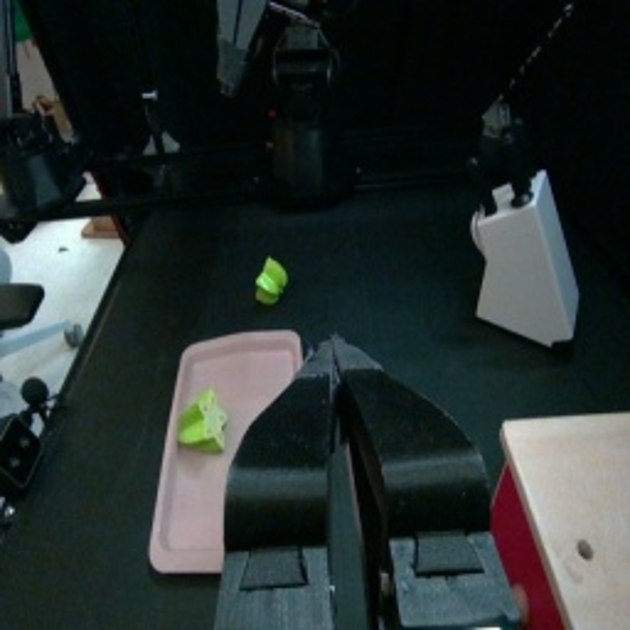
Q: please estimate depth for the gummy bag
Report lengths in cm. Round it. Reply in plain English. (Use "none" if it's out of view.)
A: none
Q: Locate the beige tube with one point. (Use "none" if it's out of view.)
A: none
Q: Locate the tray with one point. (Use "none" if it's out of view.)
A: [193, 508]
